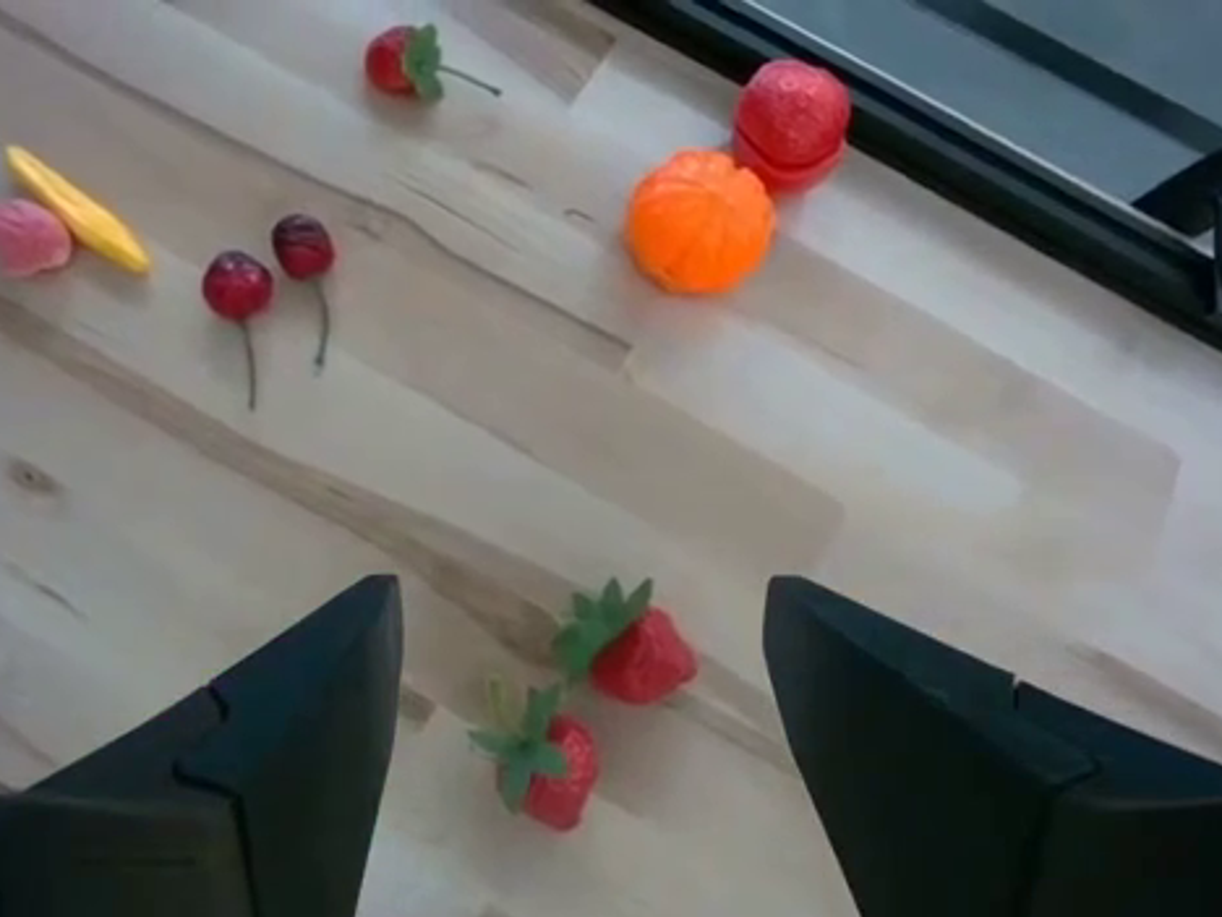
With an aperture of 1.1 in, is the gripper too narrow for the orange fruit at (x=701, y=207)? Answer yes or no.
Yes.

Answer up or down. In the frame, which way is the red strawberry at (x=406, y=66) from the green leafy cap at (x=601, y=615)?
Up.

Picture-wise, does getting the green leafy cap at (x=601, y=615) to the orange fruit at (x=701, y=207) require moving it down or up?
Up.

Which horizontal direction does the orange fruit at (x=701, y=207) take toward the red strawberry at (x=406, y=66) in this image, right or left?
Left.

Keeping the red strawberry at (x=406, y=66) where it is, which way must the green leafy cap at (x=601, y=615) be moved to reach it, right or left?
Left.

